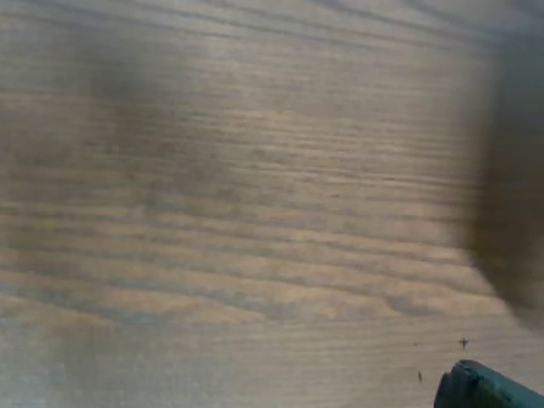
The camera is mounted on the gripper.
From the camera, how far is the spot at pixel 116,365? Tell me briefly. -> It's roughly 29.7 cm from the lens.
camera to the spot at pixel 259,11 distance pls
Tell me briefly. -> Roughly 40.2 cm from the viewpoint.
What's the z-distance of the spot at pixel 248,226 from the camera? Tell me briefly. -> 34.8 cm from the camera.
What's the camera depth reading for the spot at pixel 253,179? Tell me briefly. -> Close to 35.9 cm.
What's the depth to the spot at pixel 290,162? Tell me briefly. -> Approximately 37.2 cm.
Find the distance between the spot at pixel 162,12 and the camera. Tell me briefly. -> I'd say 37.6 cm.
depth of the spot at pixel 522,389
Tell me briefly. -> 8.7 cm, roughly.
